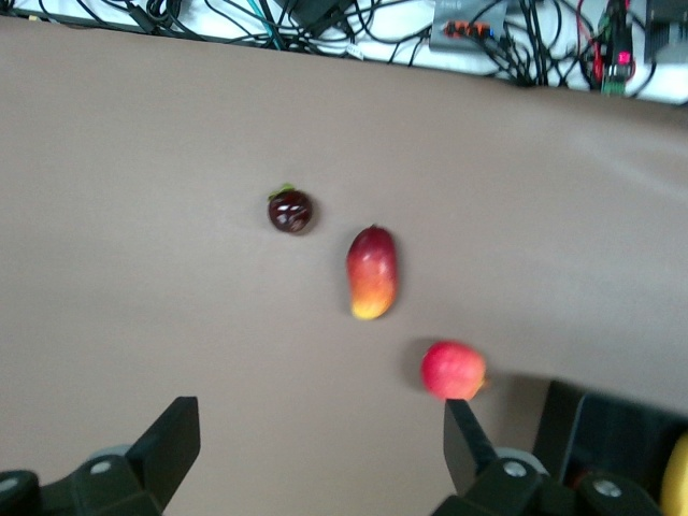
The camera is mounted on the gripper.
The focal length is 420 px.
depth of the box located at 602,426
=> Approx. 551 mm.
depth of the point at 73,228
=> Approx. 625 mm.
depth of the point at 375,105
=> Approx. 588 mm.
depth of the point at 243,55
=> Approx. 606 mm.
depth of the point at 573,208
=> Approx. 561 mm.
